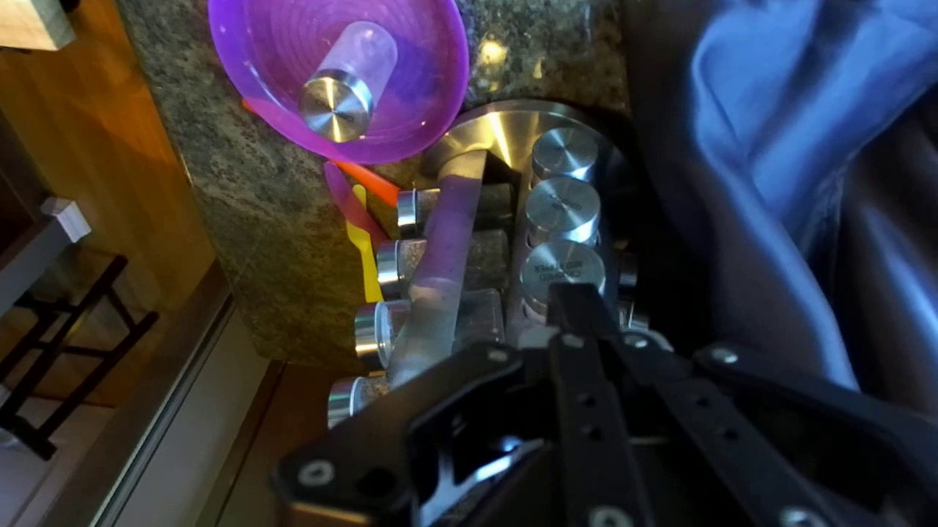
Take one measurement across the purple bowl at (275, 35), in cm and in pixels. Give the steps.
True span ≈ 17.9 cm
Opposite edges: (232, 82), (467, 82)
Span in the image = 467 - 232 = 235 px
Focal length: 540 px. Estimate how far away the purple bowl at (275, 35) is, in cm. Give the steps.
Depth = focal length × true span / span in the image = 540 × 17.9 / 235 = 41.1 cm
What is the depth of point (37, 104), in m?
1.58
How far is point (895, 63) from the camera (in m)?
0.32
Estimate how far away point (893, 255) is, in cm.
34.5
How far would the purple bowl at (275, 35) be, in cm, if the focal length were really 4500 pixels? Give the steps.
Depth = focal length × true span / span in the image = 4500 × 17.9 / 235 = 342.8 cm
